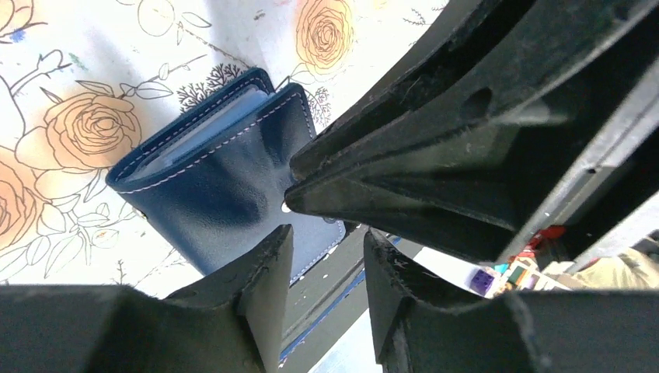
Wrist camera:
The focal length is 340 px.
* **depth reading for the spot at [271, 125]:** 13.0 centimeters
* **depth reading for the navy card holder near [217, 171]:** 12.3 centimeters
* **depth reading for the floral cloth near [78, 140]:** 10.6 centimeters
* **depth reading for the spot at [136, 255]:** 13.8 centimeters
* **depth reading for the spot at [50, 164]:** 10.4 centimeters
* **depth reading for the spot at [291, 129]:** 13.9 centimeters
* **the spot at [128, 138] distance from viewpoint:** 11.7 centimeters
* **viewer distance to the spot at [616, 65]:** 6.1 centimeters
